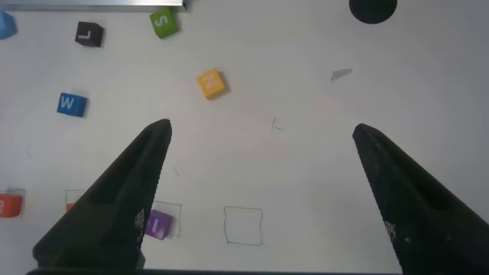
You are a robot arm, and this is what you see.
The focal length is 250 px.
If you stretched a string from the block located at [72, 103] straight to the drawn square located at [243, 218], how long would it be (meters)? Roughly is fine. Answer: 0.29 m
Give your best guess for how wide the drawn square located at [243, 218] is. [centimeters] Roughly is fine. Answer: 5 cm
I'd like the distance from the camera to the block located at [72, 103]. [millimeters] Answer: 344 mm
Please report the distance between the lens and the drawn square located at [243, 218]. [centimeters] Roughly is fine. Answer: 32 cm
